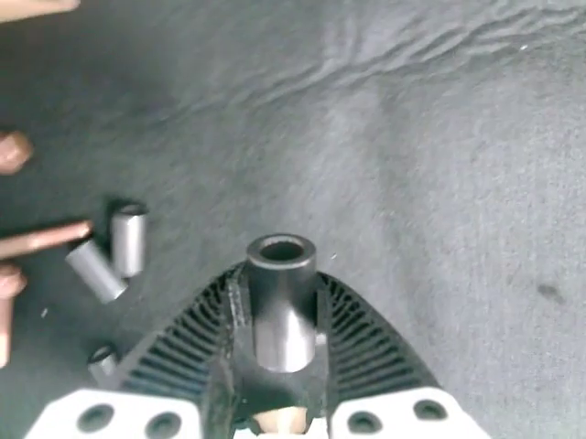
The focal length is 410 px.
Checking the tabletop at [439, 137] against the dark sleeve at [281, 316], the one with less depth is the dark sleeve.
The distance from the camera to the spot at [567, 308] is 25.2 centimetres.
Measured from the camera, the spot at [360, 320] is 10.6 centimetres away.
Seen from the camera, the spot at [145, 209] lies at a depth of 23.5 centimetres.
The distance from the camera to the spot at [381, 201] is 22.9 centimetres.
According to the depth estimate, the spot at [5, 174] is 23.0 centimetres from the camera.
